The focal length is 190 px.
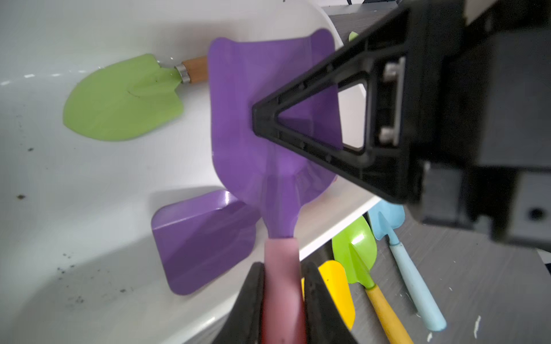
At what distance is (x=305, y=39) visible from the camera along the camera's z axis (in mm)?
119

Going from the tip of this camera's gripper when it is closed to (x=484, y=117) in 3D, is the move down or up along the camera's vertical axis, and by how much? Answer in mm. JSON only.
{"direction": "up", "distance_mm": 62}

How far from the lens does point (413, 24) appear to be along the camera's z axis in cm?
7.0

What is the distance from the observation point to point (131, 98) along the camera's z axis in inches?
7.19

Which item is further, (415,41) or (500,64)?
(415,41)

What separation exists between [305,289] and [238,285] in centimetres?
8.1

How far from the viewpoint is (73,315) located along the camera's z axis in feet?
0.47

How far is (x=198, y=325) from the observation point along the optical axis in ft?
0.40

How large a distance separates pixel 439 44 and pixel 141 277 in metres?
0.24

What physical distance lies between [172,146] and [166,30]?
0.372ft

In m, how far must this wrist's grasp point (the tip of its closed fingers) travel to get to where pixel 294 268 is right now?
0.02

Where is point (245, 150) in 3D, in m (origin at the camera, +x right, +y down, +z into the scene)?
(-0.021, -0.008, 0.111)

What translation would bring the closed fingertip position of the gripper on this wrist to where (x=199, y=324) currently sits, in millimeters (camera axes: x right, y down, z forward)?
(-52, 45, 28)

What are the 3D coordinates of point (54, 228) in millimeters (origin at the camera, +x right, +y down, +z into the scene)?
(-178, 47, 151)

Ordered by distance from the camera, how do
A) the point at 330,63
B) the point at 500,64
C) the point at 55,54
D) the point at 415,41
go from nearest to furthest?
the point at 500,64
the point at 415,41
the point at 330,63
the point at 55,54

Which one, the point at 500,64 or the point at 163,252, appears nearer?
the point at 500,64

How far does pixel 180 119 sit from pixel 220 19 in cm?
11.5

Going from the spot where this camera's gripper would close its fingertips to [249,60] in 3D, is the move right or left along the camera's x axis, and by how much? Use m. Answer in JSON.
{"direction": "left", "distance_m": 0.020}

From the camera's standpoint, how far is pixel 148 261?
0.17 metres

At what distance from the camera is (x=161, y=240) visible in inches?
6.88

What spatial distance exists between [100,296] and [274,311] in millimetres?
167

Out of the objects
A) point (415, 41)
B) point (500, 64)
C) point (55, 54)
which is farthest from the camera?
point (55, 54)

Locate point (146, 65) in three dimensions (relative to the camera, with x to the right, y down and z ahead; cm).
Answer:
(-13.4, -9.3, 19.0)

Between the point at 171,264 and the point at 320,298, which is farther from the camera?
the point at 171,264

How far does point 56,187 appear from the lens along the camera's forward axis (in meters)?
0.16

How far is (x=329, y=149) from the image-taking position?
0.339 feet

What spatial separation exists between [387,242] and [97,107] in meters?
0.37
